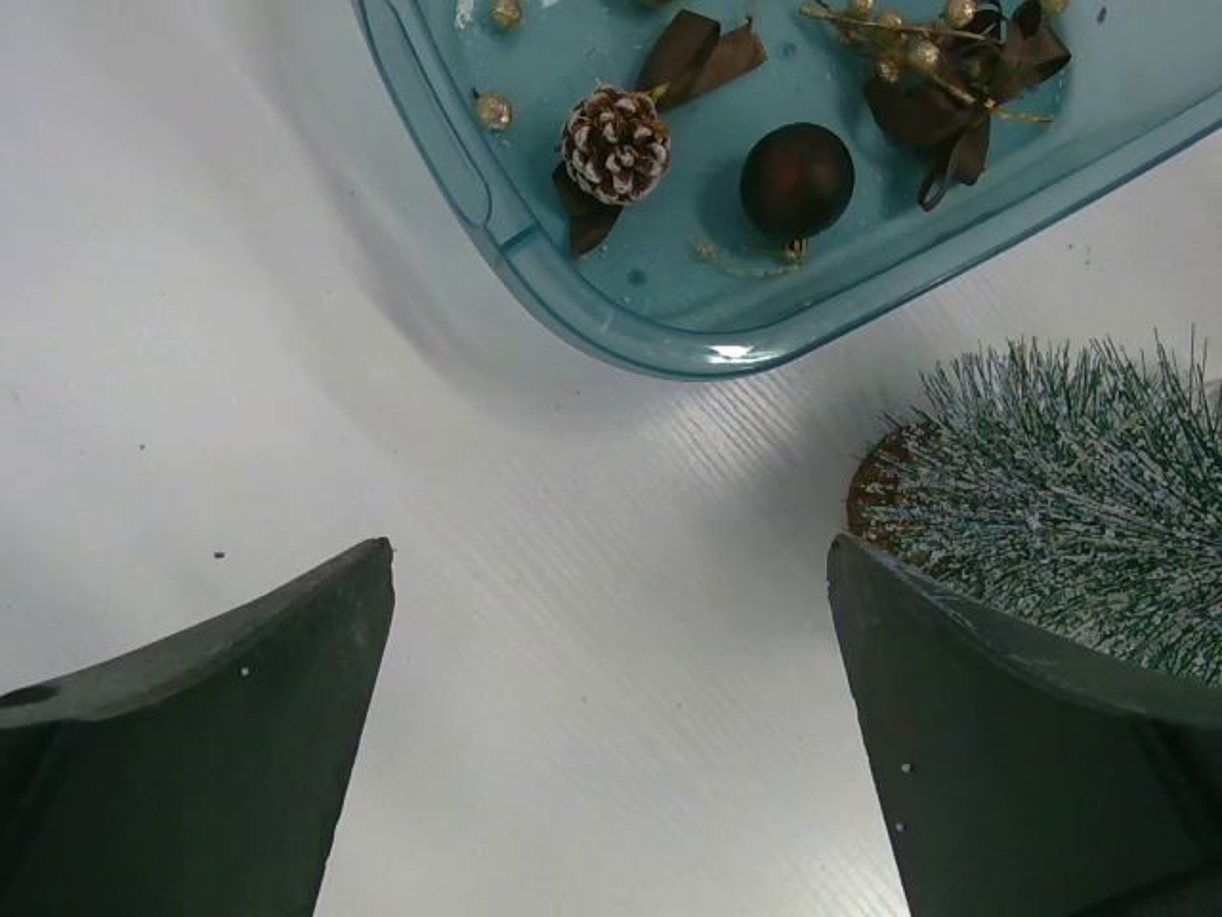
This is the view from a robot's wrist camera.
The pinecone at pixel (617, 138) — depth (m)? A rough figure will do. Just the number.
0.29
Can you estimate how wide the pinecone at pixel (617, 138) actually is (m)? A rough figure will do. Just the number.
0.04
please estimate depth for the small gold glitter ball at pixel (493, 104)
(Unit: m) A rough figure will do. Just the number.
0.31
